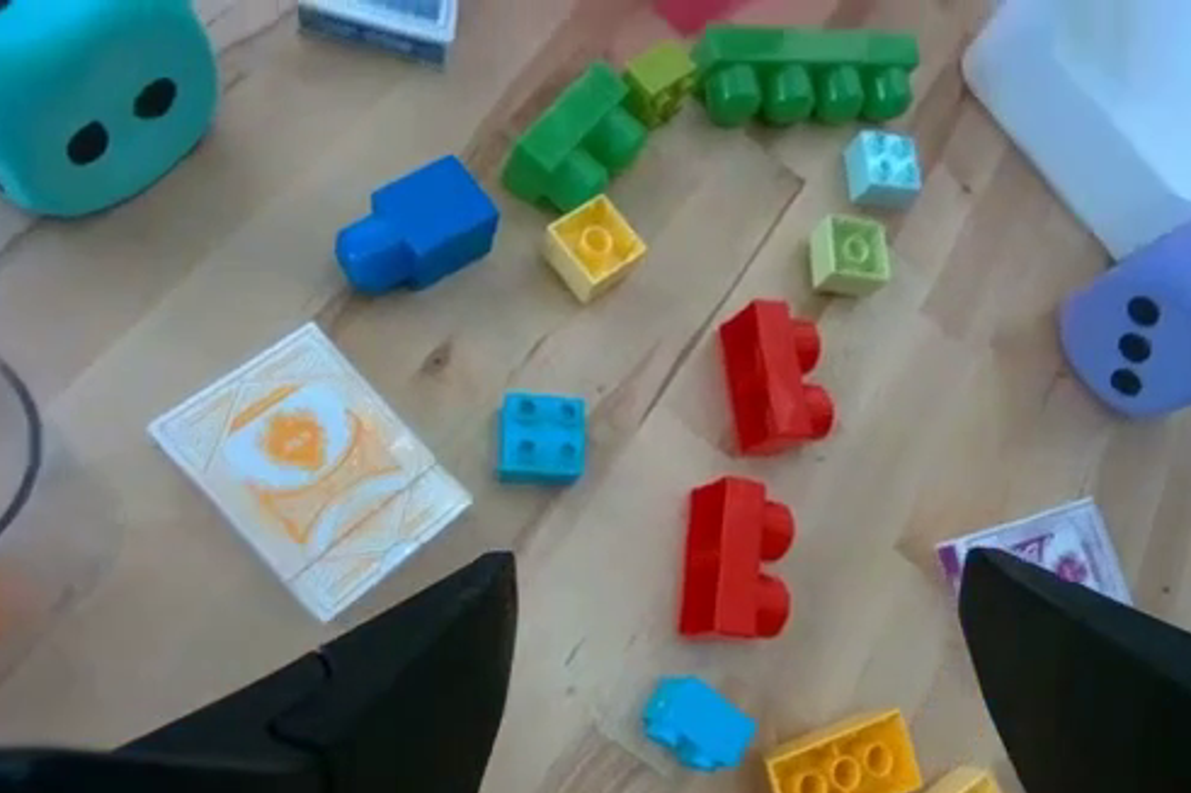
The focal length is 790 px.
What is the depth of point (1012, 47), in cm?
44.2
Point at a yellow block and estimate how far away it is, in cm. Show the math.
Position in the image: (595, 246)
Edge pixels: (566, 215), (617, 279)
Span in pixels = √((617 − 566)² + (279 − 215)²) = 82 px
Actual span ≈ 3.6 cm
Depth = focal length × actual span ÷ span in pixels = 790 × 3.6 ÷ 82 = 34.7 cm
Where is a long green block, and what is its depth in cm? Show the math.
Position in the image: (583, 141)
Edge pixels: (545, 114), (611, 177)
Span in pixels = √((611 − 545)² + (177 − 114)²) = 91 px
Actual span ≈ 3.8 cm
Depth = focal length × actual span ÷ span in pixels = 790 × 3.8 ÷ 91 = 33.0 cm
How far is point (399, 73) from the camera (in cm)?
35.0
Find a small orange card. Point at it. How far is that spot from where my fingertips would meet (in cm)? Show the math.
Where the fingertips would meet: at (746, 581), depth ≈ 11.0 cm
Small orange card: at (314, 469), depth ≈ 27.7 cm
Forward = object depth − fingertip depth = 27.7 − 11.0 = 16.7 cm
Right of the fingertips ≈ -13.7 cm
Down from the fingertips ≈ -1.0 cm
Distance = √(forward² + right² + down²) = √(16.7² + (-13.7)² + (-1.0)²) = 21.6 cm
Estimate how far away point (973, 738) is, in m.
0.359
